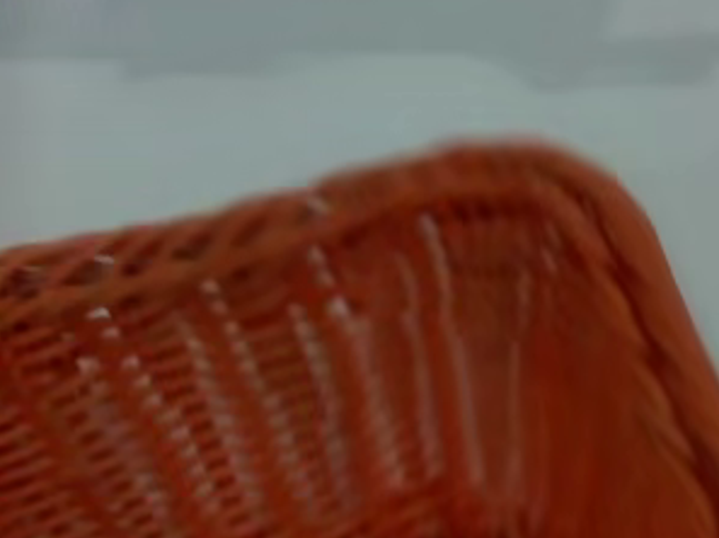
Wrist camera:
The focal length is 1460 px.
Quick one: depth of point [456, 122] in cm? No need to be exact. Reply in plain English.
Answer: The camera sees point [456, 122] at a depth of 48 cm.
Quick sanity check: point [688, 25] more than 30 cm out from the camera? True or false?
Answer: true
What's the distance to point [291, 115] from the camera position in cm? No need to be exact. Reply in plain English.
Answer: Measured from the camera, point [291, 115] is 48 cm away.
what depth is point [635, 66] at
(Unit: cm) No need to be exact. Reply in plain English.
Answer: Point [635, 66] lies at roughly 48 cm from the camera.
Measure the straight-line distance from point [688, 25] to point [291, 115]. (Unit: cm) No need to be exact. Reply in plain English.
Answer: Measured in 3D, the distance from point [688, 25] to point [291, 115] is 14 cm.
